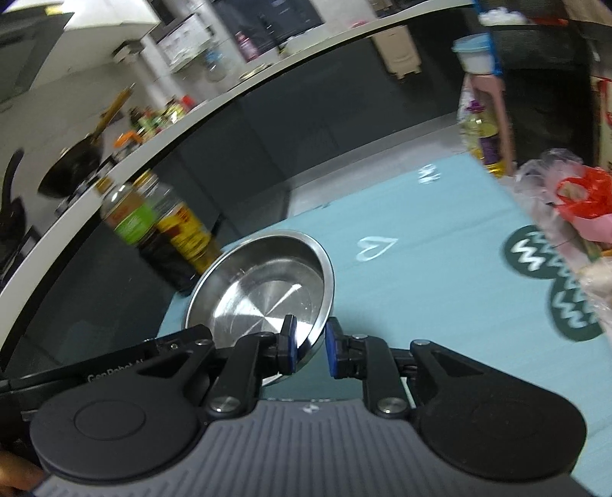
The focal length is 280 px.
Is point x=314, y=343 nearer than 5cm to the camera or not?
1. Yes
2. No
2. No
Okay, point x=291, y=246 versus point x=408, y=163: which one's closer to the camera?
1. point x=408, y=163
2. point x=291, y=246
2. point x=291, y=246
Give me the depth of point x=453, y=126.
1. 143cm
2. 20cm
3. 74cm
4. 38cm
1. 143cm
